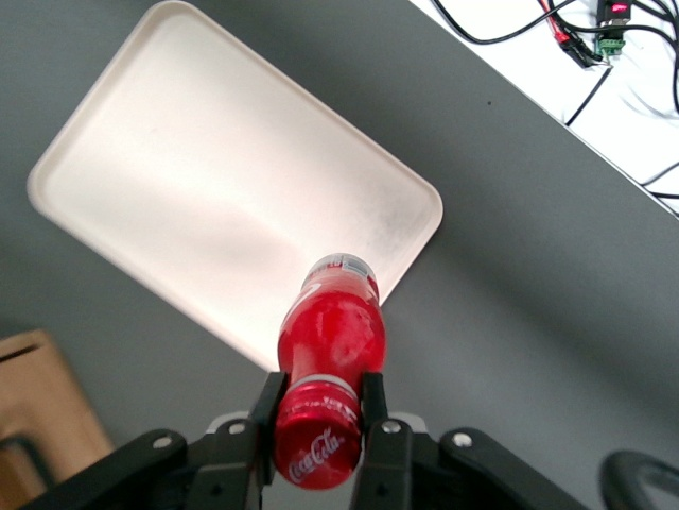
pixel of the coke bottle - (329, 367)
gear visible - NO
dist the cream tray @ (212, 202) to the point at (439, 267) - 0.26 m
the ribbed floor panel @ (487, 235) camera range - Ribbed floor panel not found
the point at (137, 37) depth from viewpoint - 0.44 m
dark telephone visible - NO
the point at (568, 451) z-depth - 0.49 m
